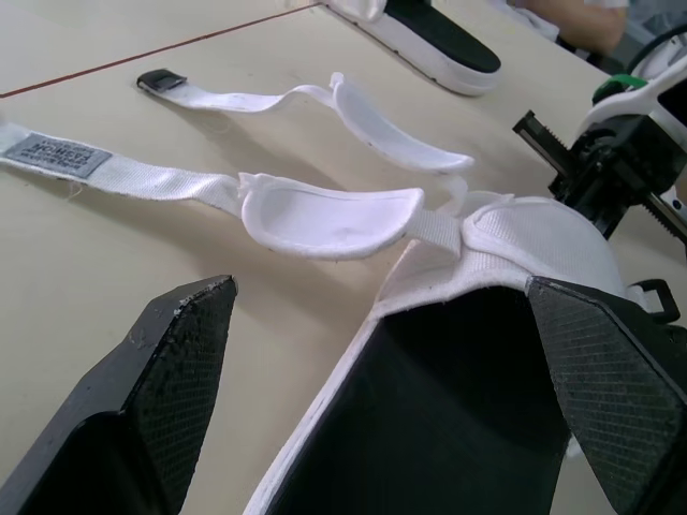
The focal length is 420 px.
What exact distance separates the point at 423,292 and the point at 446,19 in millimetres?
325

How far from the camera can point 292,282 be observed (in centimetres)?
16.8

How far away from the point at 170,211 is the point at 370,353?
3.78 inches

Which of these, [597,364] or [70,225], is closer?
[597,364]

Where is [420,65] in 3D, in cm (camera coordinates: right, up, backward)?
(6.2, 15.6, -34.1)

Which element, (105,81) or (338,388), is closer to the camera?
(338,388)

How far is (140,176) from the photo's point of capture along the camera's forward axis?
167 mm

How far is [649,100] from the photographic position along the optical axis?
0.204m

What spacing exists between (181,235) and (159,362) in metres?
0.110

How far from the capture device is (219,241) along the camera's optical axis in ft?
0.551

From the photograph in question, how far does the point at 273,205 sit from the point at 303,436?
0.074 metres

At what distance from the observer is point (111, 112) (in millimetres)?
189

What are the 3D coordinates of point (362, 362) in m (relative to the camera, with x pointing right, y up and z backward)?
(0.006, -0.036, -0.147)

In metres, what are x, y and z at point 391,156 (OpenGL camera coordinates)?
(0.020, 0.043, -0.177)

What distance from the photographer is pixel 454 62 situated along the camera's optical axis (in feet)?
1.075

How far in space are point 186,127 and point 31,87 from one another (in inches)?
2.55

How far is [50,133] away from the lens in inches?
6.69

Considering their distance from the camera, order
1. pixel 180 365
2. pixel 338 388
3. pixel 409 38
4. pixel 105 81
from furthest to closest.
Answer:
pixel 409 38
pixel 105 81
pixel 338 388
pixel 180 365

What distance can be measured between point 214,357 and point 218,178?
91mm

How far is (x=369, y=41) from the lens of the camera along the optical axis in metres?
0.345

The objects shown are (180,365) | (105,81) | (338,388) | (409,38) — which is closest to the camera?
(180,365)

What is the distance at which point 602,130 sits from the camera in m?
0.227

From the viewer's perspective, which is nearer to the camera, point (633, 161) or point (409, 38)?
point (633, 161)
